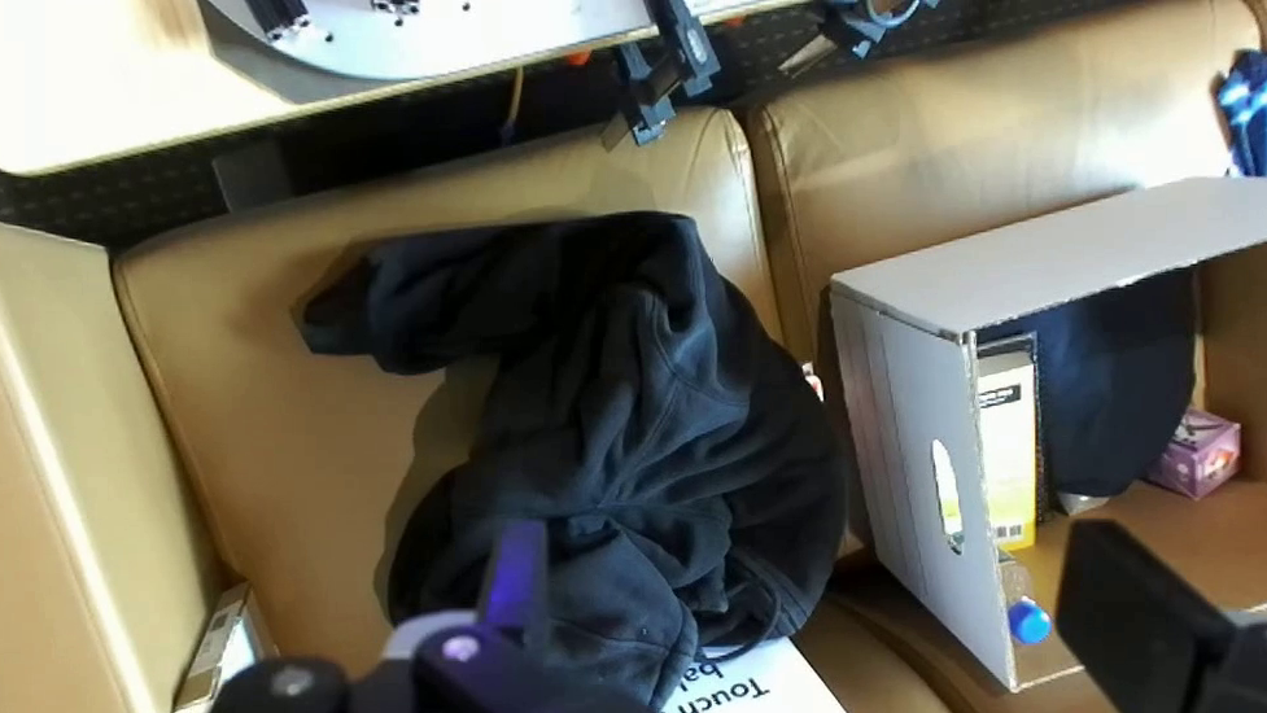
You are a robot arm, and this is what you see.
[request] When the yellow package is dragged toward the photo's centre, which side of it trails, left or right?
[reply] Right.
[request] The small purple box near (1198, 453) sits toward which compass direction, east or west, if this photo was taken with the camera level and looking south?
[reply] West.
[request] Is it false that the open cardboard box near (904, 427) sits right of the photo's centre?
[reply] No.
